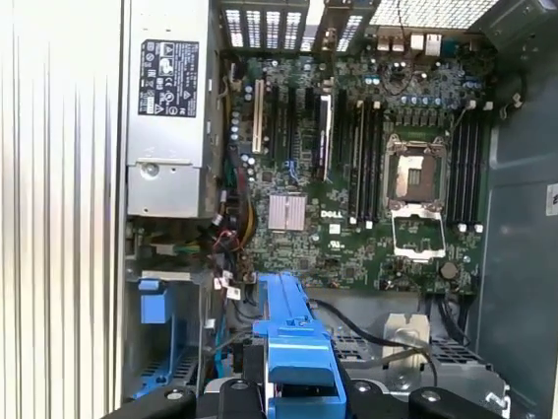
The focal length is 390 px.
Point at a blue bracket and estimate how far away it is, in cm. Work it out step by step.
Pixel: (301, 359)
Endpoints: (268, 373), (336, 362)
Size in pixels = sqrt((336 - 268)^2 + (373 - 362)^2) = 69 px
Physical size: about 2.0 cm
Distance from the camera = focal length * physical size / size in pixels = 390 * 2.0 / 69 = 11.3 cm
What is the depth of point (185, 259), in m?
0.419
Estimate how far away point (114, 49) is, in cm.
33.3
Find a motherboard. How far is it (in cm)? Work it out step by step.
Pixel: (362, 150)
Endpoints: (350, 287), (363, 52)
Size in pixels = sqrt((363 - 350)^2 + (287 - 52)^2) = 235 px
Physical size: about 29.4 cm
Distance from the camera = focal length * physical size / size in pixels = 390 * 29.4 / 235 = 48.8 cm
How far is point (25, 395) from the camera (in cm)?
53.0
